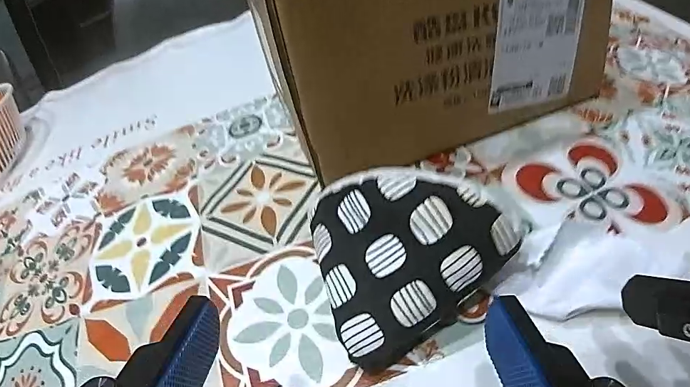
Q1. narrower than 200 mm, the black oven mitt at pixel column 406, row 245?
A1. Yes

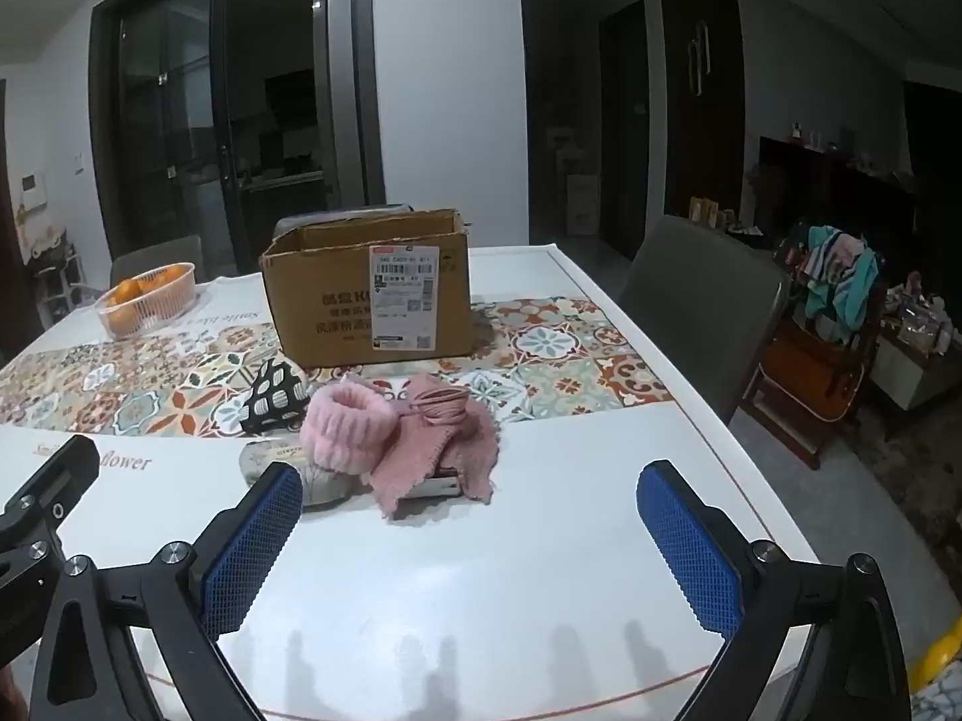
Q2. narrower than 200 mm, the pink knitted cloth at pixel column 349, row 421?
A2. Yes

